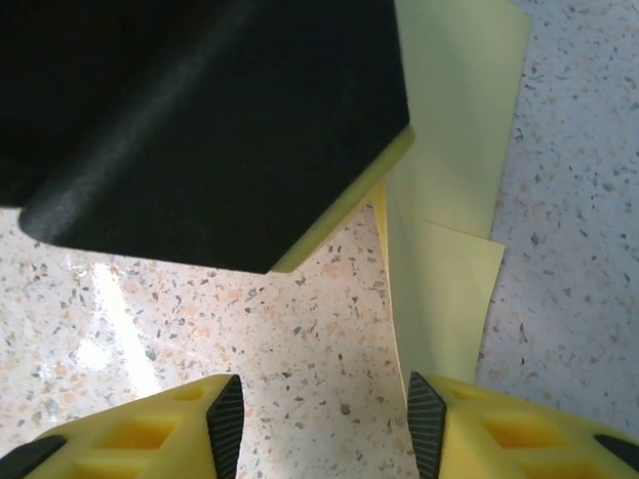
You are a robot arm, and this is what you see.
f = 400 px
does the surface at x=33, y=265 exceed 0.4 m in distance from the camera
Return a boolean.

False

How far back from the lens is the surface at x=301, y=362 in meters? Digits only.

0.138

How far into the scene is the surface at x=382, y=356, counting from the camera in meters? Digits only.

0.138

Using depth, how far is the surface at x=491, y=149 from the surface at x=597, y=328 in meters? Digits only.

0.074

